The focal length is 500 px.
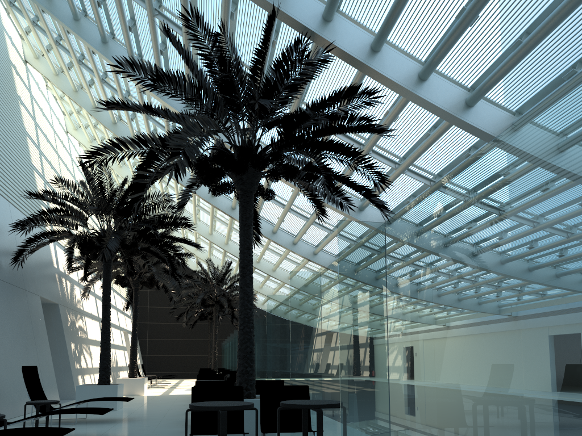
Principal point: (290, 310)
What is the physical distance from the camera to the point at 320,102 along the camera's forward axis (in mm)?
7696

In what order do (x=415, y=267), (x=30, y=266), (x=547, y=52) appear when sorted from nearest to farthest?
(x=415, y=267) < (x=30, y=266) < (x=547, y=52)

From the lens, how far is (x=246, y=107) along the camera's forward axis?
25.3 ft

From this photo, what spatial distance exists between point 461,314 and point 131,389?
659 inches

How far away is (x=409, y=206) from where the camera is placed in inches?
179

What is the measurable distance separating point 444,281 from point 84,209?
474 inches

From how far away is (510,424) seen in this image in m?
3.01

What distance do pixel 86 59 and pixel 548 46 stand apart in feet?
77.5

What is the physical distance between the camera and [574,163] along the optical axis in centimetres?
252

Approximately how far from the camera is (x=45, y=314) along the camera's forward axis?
1662 centimetres

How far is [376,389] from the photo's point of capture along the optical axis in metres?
4.94

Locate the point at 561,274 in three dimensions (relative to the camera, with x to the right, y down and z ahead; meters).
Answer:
(1.42, -0.19, 2.60)

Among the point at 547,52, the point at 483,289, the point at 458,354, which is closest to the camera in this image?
the point at 483,289

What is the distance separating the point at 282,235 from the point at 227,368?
381 inches

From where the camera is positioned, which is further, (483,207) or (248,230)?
(248,230)

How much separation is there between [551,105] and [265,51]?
20.8ft

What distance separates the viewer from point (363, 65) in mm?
8490

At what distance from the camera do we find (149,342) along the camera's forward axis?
1464 inches

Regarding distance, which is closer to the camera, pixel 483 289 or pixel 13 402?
pixel 483 289

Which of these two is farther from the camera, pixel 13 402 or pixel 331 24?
pixel 13 402

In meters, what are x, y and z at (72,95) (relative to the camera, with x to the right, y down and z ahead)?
(-8.62, -8.50, 19.56)

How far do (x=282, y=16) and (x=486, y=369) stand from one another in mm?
7563

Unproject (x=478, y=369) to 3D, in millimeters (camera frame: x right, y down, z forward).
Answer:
(1273, 403, 3368)
